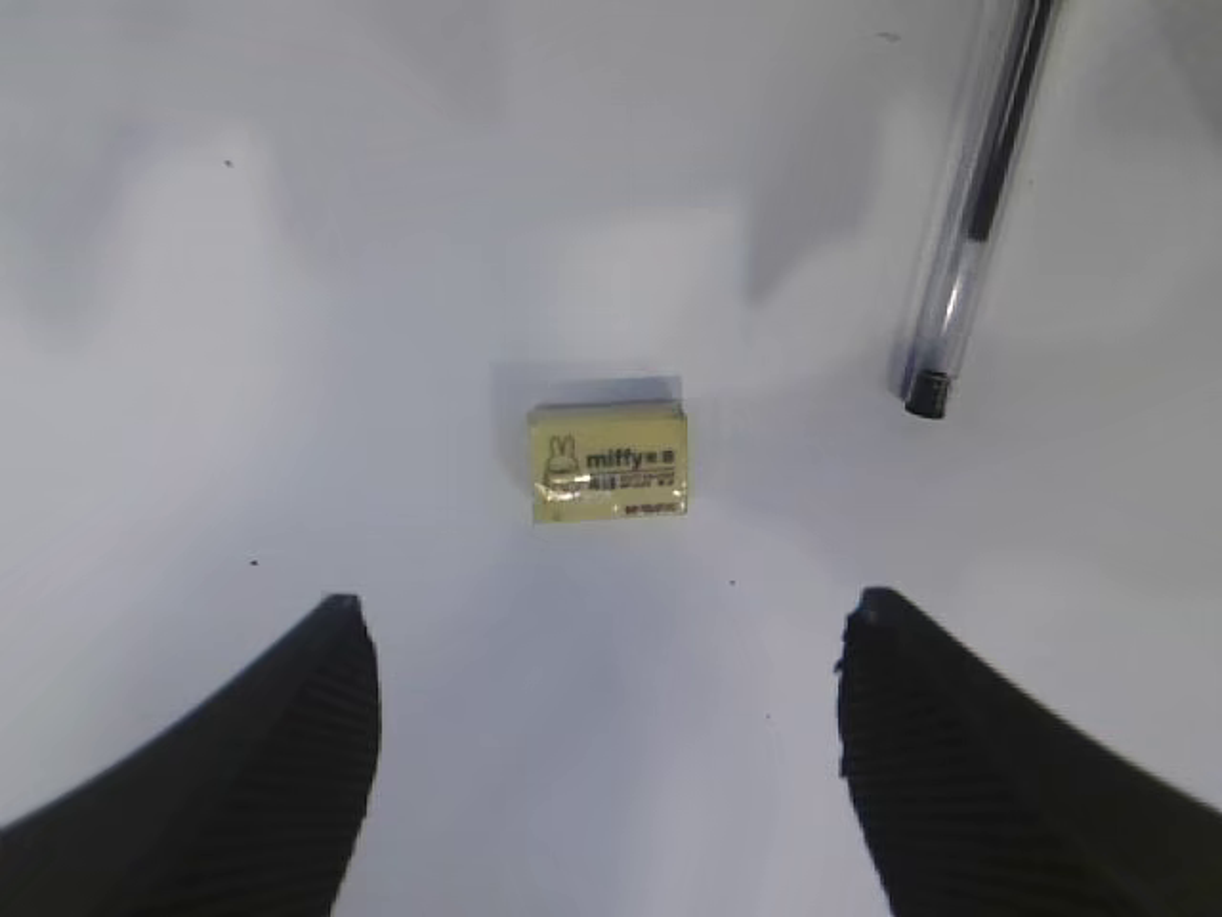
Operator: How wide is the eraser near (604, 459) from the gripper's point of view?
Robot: 30 mm
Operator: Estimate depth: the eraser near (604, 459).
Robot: 183 mm
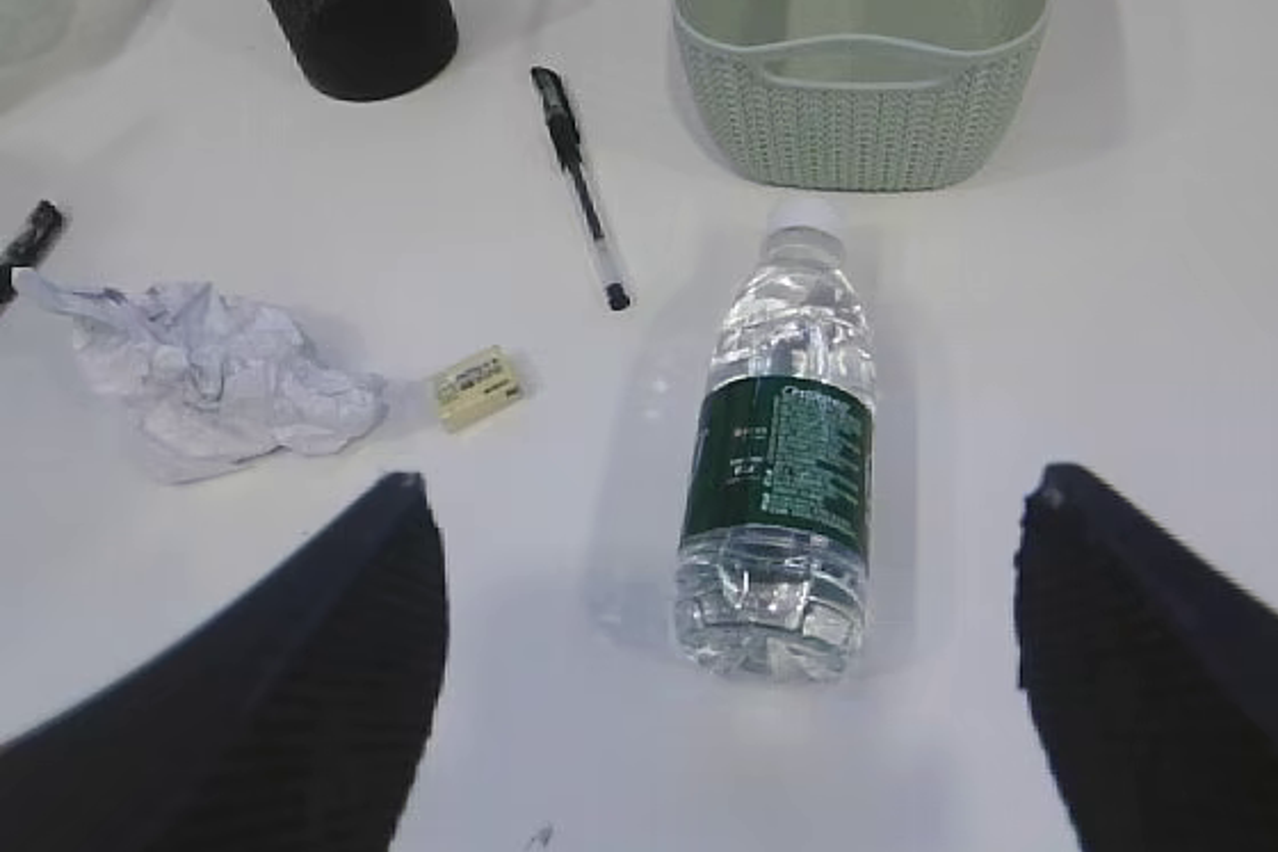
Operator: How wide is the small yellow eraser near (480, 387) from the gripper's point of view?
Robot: 31 mm
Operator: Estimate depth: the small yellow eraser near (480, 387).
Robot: 430 mm
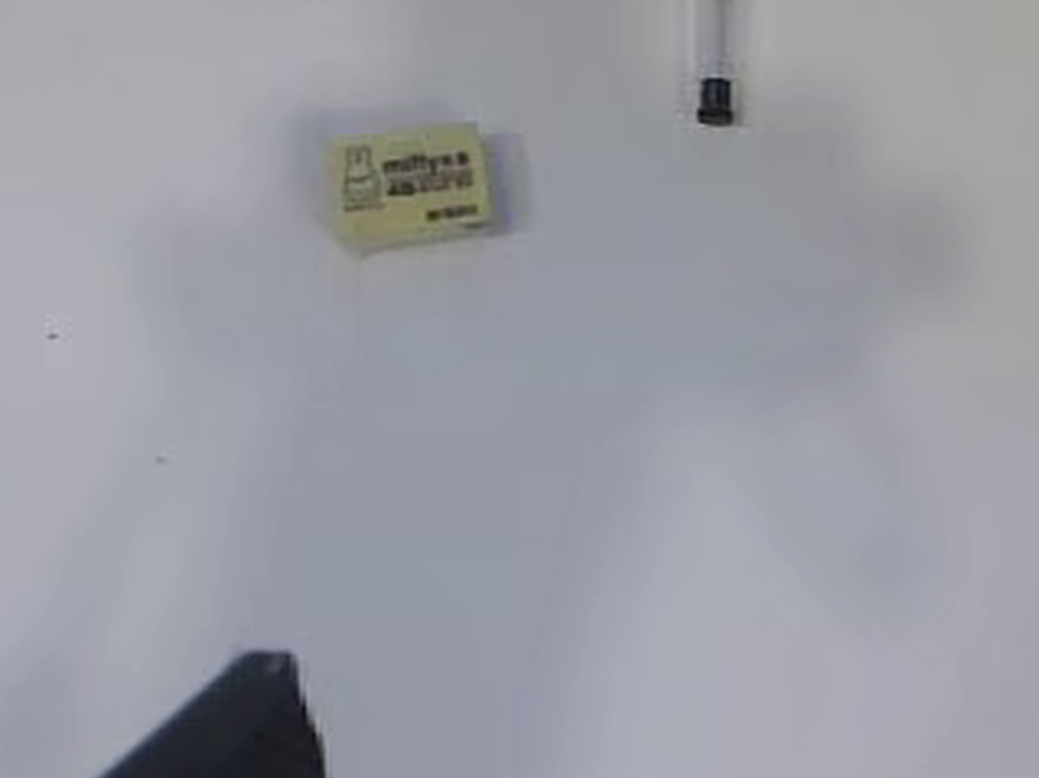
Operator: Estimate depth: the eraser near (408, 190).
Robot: 329 mm
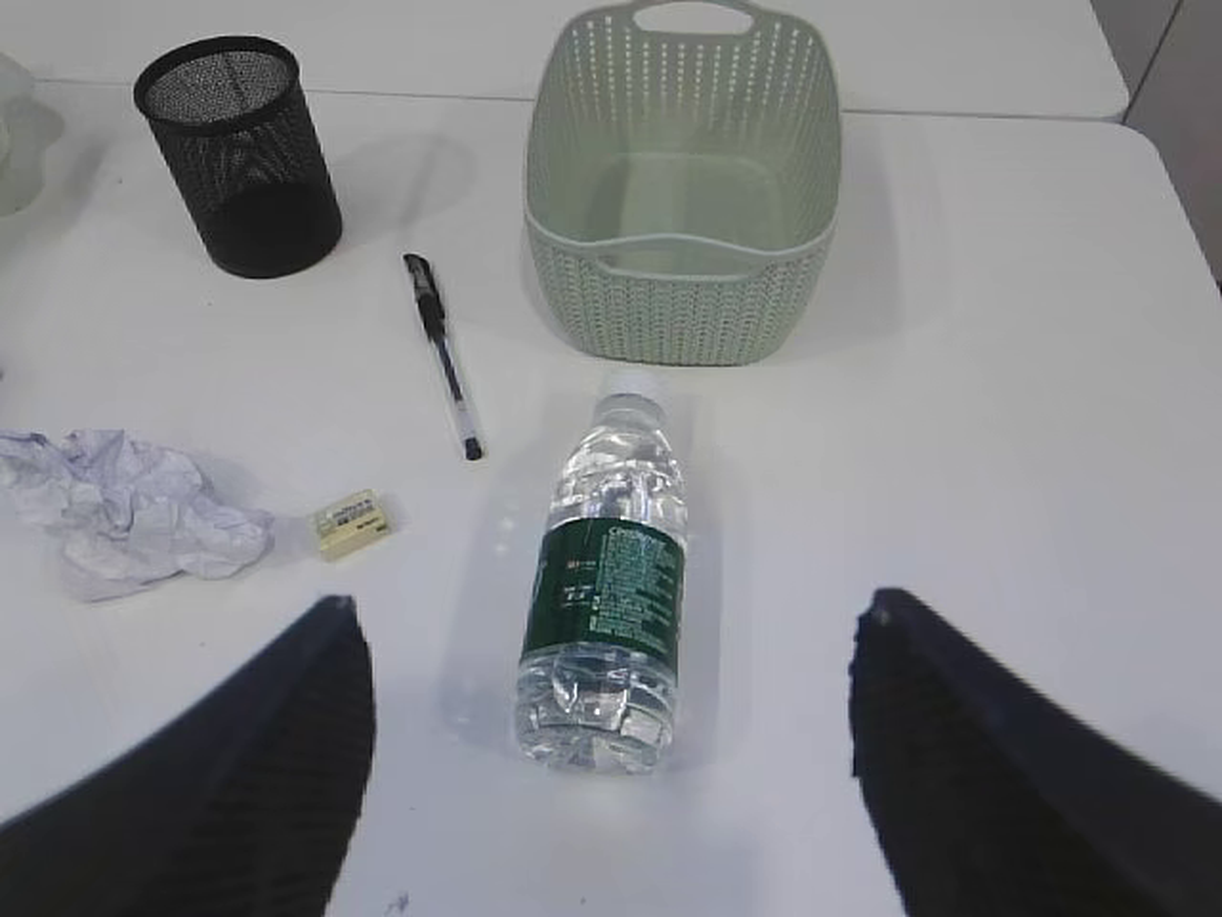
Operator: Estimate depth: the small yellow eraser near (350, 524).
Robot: 425 mm
